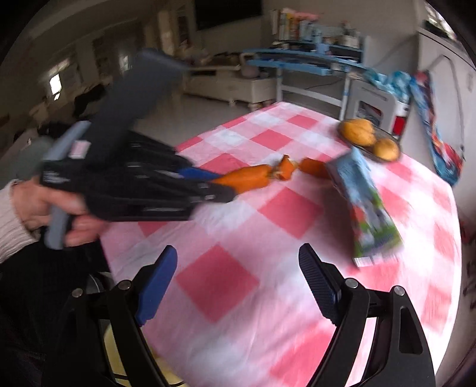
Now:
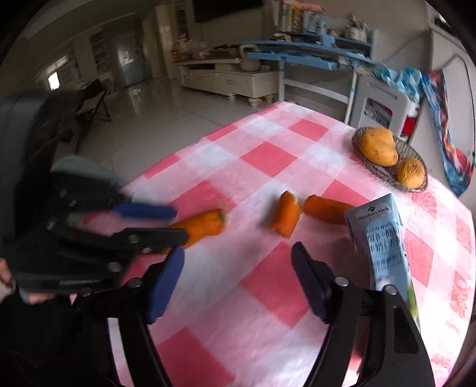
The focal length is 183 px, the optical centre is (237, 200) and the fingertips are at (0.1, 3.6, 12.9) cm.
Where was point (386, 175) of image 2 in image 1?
[364, 152]
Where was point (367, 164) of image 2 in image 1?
[349, 144]
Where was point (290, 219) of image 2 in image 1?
[287, 171]
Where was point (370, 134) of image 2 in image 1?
[350, 122]
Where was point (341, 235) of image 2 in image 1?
[328, 185]
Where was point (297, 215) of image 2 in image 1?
[293, 169]
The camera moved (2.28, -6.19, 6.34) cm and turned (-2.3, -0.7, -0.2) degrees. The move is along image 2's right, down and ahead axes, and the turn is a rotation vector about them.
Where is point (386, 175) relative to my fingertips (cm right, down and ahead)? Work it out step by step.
Match in image 1: (364, 152)
Lens distortion: too large to triangulate
Depth ≈ 19.8 cm
Right of the camera ≈ 21.6 cm
Down from the camera ≈ -3.6 cm
Offset = (right, down, depth) - fingertips = (21.6, -3.6, 19.8) - (0.1, 3.6, 12.9) = (21.5, -7.2, 6.9) cm
Would closing now pinch that exact spot? no
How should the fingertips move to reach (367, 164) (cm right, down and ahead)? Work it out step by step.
Match in image 1: (349, 144)
Lens distortion: too large to triangulate
Depth ≈ 21.5 cm
Right of the camera ≈ 19.1 cm
Down from the camera ≈ -5.3 cm
Offset = (right, down, depth) - fingertips = (19.1, -5.3, 21.5) - (0.1, 3.6, 12.9) = (19.0, -8.9, 8.6) cm
Would closing now pinch that exact spot? no
